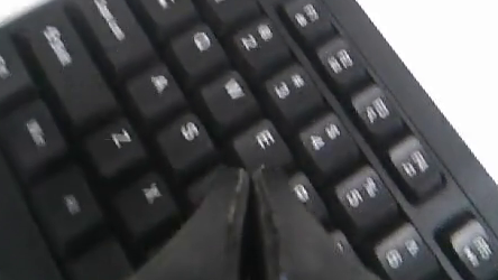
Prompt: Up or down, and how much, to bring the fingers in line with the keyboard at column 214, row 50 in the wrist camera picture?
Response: Target offset 2.0 centimeters up.

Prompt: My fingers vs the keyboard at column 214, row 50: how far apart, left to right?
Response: Approximately 1.0 centimeters left.

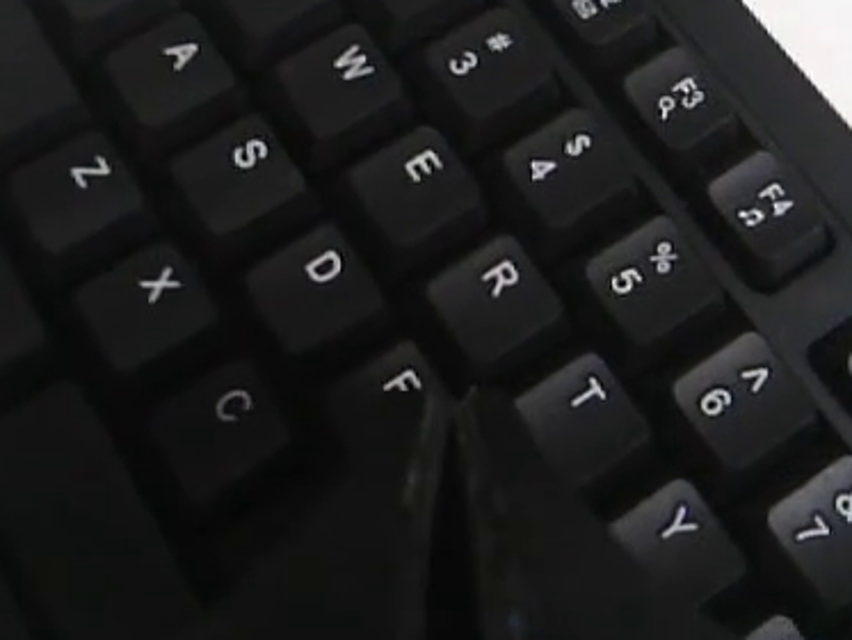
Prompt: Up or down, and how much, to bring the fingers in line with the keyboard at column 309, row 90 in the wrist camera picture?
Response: Target offset 3.6 centimeters up.

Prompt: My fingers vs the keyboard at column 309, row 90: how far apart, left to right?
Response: Approximately 1.8 centimeters left.

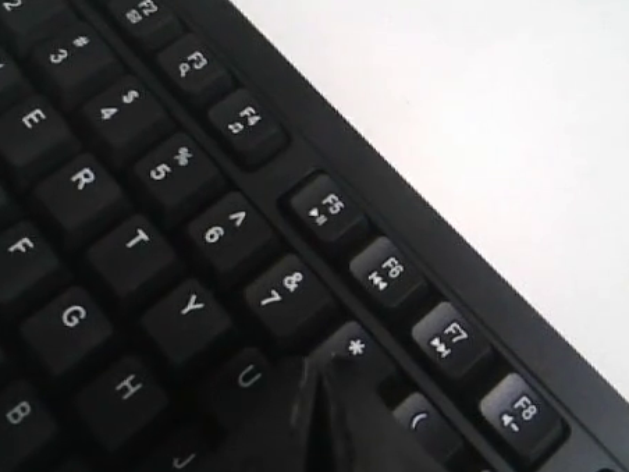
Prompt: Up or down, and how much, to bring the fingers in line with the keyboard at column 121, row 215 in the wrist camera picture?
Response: Target offset 2.9 centimeters up.

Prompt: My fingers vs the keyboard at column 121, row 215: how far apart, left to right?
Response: Approximately 4.1 centimeters left.

